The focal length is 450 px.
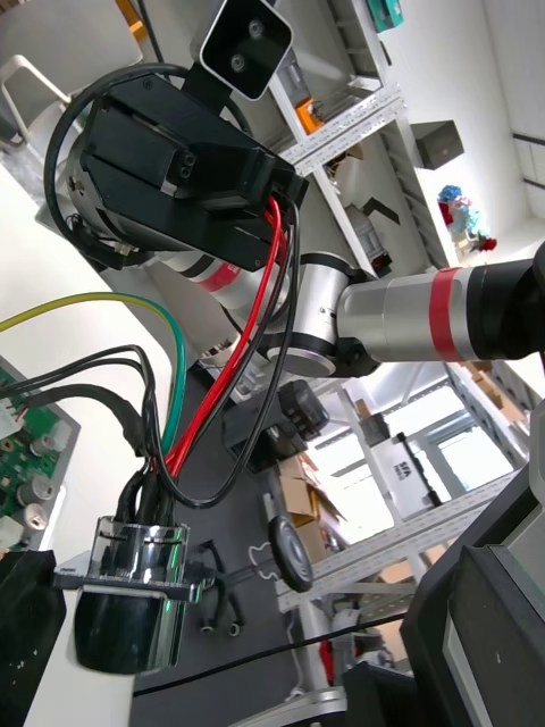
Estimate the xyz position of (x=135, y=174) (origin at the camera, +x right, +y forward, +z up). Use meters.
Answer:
(-0.063, 0.208, 0.088)

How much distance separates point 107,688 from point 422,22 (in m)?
3.215

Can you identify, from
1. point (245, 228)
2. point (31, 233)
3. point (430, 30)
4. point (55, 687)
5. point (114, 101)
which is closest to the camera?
point (114, 101)

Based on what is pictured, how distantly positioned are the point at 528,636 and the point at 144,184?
0.711ft

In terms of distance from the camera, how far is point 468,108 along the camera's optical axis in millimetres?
2824

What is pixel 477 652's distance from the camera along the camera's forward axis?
0.098 m

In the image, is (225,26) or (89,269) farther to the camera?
(89,269)

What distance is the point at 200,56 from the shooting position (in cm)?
23.1

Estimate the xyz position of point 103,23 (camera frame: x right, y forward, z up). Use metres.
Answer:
(-0.597, 1.596, 1.229)

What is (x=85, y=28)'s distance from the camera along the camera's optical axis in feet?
5.209

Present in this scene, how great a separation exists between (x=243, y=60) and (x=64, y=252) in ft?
2.121

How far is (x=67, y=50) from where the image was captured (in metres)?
1.563

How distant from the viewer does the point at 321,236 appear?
3078 mm

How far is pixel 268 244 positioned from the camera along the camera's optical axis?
0.860ft

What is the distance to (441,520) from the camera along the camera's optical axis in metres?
2.612

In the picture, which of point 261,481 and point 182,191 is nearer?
point 182,191

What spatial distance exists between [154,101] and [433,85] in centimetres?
311.6
